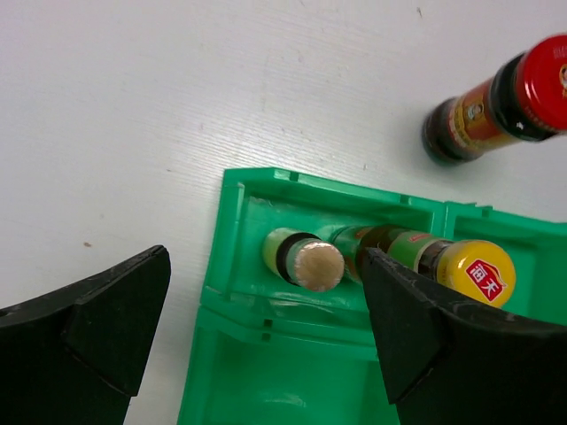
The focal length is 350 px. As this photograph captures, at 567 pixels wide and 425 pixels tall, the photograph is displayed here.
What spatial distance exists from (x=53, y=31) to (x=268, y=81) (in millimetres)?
206

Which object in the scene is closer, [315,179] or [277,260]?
[277,260]

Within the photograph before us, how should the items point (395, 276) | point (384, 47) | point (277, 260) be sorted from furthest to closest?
1. point (384, 47)
2. point (277, 260)
3. point (395, 276)

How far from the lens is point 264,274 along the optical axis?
33.3 centimetres

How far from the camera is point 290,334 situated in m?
0.26

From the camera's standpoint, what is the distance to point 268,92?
341mm

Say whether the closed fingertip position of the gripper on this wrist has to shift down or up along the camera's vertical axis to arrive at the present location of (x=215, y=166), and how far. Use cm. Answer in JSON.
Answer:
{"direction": "up", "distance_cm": 6.3}

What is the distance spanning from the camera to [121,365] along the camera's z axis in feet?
0.34

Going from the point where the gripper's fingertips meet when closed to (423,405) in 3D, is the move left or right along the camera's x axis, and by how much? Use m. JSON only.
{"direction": "right", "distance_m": 0.042}

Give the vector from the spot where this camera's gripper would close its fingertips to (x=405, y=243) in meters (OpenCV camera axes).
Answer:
(0.082, 0.000, 0.057)

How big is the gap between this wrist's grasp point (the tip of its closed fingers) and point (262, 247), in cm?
17.8

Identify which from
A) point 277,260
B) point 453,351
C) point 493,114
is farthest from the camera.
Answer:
point 493,114

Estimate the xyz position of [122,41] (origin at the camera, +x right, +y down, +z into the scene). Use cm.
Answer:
(-14.7, -16.6, 32.8)

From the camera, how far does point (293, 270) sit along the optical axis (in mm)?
188

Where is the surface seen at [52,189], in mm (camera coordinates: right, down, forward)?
(-206, -25, 316)

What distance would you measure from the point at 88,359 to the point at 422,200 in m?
0.25

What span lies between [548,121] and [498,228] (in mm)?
105

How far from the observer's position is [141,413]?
0.32 metres

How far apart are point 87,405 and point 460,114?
32.6 cm

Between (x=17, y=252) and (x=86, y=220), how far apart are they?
0.07m

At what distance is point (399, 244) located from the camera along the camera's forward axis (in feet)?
0.69

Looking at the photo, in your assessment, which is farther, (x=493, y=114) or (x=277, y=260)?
(x=493, y=114)

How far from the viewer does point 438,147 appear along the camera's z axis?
1.111ft

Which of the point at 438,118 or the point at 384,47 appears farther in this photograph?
the point at 384,47

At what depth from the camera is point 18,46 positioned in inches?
12.51

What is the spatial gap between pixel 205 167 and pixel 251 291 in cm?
12.6

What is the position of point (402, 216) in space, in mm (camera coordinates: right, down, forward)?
(107, 1, 295)
